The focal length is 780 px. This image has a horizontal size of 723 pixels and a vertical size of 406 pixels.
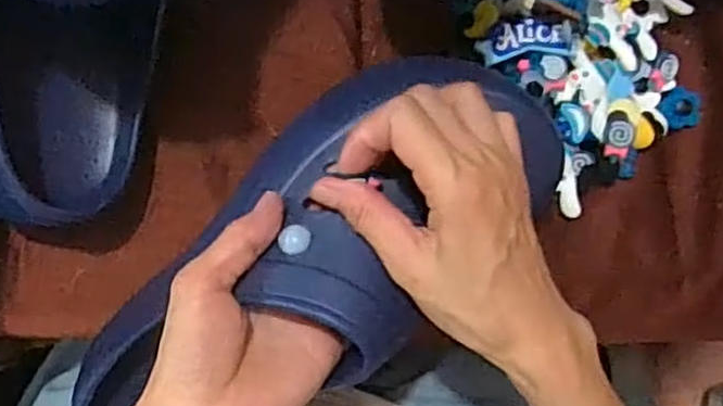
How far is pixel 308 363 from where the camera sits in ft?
1.184

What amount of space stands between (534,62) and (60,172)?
0.270m

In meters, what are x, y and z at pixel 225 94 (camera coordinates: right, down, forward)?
(-0.078, -0.062, 0.451)

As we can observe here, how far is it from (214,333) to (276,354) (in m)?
0.033

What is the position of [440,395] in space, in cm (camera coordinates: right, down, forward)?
(5.6, 13.7, 54.6)

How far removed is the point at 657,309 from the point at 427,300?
8.52 inches

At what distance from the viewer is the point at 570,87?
1.496 ft

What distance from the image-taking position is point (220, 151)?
448 millimetres

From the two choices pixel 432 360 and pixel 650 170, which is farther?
pixel 432 360

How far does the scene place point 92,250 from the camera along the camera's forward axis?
16.97 inches

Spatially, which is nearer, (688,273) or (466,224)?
(466,224)

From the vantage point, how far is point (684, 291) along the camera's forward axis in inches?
18.87

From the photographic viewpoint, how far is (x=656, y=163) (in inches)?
18.95

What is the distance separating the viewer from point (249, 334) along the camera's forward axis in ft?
1.164

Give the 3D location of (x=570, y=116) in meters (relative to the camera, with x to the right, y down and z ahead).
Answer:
(0.124, -0.051, 0.457)

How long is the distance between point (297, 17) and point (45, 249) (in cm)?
19.3

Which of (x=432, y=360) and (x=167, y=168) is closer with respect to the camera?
(x=167, y=168)

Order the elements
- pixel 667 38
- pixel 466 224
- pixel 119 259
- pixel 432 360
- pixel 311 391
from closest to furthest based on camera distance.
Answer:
1. pixel 466 224
2. pixel 311 391
3. pixel 119 259
4. pixel 667 38
5. pixel 432 360

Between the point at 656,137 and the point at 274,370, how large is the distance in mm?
283

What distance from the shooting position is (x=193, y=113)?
44.8 cm

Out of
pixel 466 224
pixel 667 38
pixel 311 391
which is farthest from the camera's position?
pixel 667 38

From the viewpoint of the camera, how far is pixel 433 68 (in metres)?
0.409

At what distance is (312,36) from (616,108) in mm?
186
